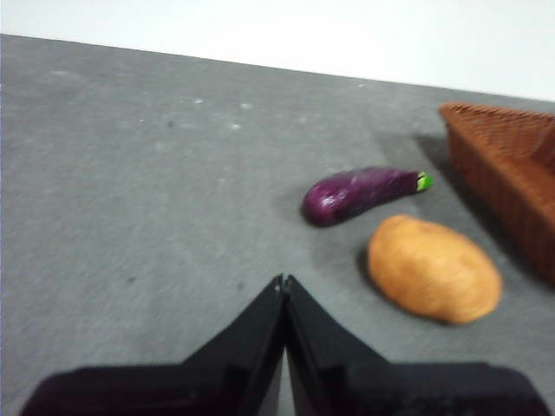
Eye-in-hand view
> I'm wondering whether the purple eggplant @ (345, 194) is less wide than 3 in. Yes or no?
Yes
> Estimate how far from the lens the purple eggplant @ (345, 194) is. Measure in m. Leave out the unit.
0.34
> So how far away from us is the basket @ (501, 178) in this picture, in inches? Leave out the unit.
14
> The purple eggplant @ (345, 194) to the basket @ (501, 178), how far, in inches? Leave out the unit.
6
